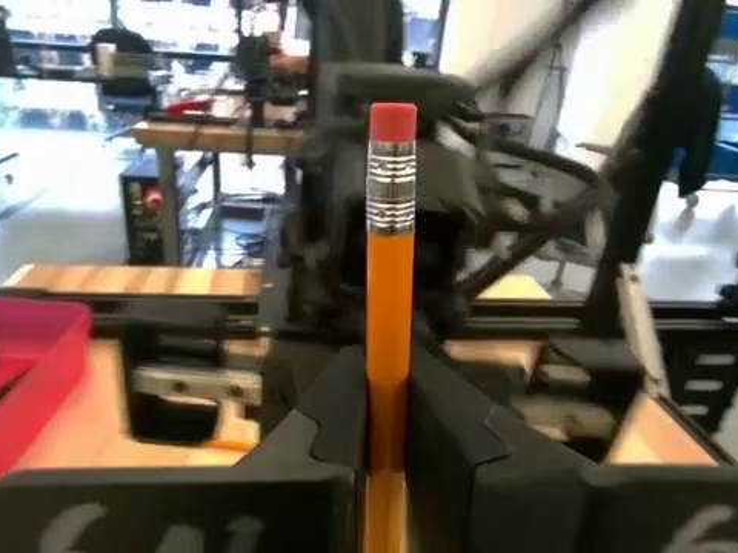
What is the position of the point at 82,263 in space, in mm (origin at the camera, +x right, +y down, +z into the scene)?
(-1395, -64, 2318)

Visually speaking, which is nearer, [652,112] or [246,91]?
[652,112]

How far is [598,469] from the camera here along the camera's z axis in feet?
0.120

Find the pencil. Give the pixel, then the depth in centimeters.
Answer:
(391,277), 8.2 centimeters

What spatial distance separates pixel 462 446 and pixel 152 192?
92.66 inches

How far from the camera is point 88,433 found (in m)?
0.413

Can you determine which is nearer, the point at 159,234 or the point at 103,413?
the point at 103,413

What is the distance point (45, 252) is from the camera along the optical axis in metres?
2.372

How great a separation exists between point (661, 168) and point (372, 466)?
0.578 m

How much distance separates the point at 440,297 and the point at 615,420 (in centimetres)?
7.7

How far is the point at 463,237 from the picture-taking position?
0.572 feet

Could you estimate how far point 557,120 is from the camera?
4.116m

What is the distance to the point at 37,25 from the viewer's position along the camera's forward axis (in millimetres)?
3140

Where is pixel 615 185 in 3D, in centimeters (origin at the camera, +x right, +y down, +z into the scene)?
(27.1, -10.1, 56.9)

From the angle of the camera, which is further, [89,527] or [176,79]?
[176,79]

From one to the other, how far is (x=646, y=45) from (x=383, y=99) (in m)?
3.808

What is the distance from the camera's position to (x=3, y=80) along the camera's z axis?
10.982ft

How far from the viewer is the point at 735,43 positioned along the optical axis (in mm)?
3659
